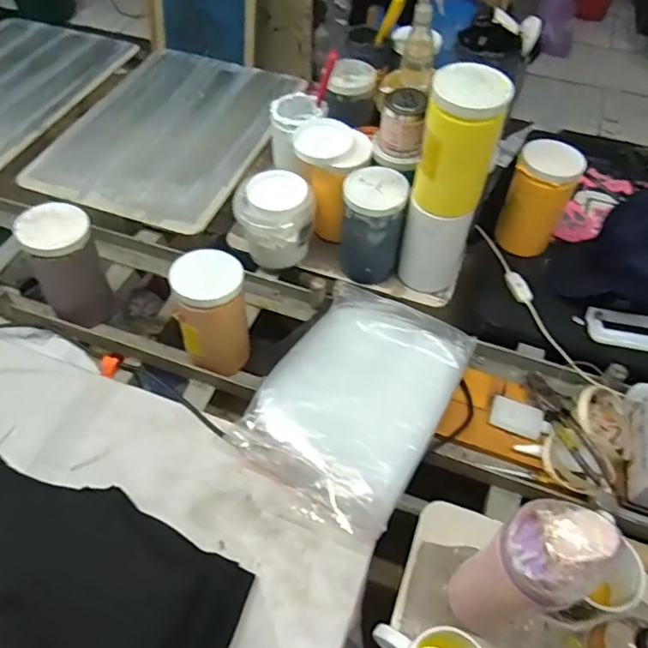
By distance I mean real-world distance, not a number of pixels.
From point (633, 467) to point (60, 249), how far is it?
816 mm

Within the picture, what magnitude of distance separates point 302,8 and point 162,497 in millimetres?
2144

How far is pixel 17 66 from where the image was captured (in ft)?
4.304

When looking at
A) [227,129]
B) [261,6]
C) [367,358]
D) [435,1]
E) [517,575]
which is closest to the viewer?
[517,575]

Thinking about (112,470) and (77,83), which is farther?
(77,83)

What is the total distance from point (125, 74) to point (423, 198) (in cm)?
90.7

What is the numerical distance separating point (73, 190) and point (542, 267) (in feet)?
2.875

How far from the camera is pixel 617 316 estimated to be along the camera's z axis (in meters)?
0.865

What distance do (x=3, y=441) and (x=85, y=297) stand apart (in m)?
0.245

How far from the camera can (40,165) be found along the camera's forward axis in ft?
3.572

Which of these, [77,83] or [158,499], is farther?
[77,83]

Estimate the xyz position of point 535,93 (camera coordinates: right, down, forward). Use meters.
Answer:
(0.980, -1.071, 2.524)

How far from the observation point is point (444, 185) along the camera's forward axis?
74.1 cm

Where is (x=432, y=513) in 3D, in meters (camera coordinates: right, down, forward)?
(0.136, 0.239, 0.684)

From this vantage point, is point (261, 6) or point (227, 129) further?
point (261, 6)

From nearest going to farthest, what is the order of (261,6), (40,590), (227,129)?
1. (40,590)
2. (227,129)
3. (261,6)

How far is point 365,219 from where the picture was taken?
2.620ft

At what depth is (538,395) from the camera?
0.771 m

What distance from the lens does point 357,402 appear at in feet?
2.372

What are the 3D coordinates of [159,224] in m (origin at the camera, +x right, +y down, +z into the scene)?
(-0.298, -0.181, 0.987)

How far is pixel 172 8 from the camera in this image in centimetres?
221.5

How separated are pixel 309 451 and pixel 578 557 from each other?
0.330m

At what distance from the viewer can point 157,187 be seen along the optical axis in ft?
3.445
